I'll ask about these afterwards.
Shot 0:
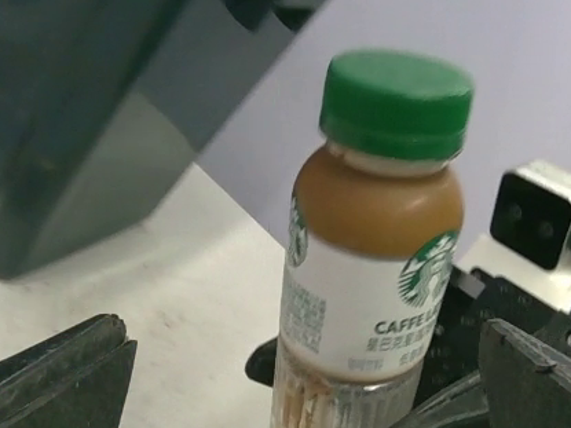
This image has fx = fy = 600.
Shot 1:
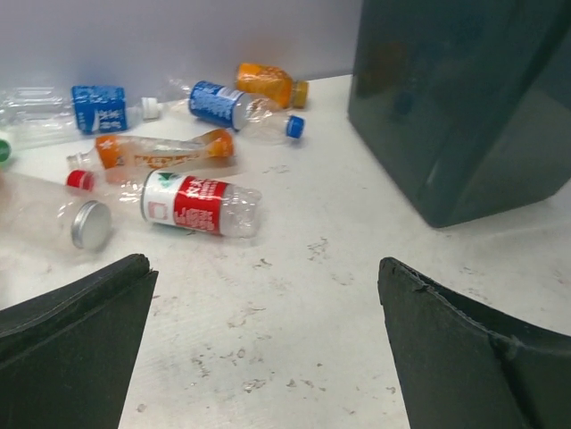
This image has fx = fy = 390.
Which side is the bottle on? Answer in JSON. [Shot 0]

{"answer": "right"}

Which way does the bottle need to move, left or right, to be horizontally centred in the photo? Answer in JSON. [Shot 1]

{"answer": "right"}

